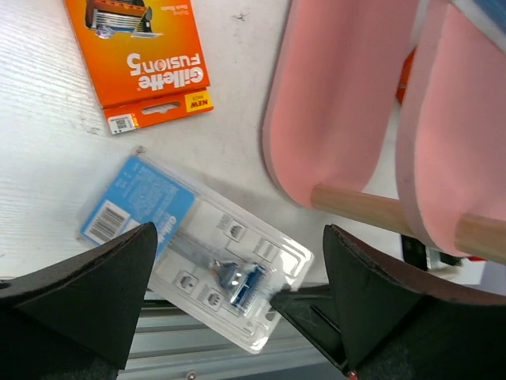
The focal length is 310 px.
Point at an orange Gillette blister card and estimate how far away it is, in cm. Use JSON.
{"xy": [141, 49], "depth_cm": 25.9}
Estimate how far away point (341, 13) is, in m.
0.35
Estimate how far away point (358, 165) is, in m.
0.41
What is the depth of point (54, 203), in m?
0.27
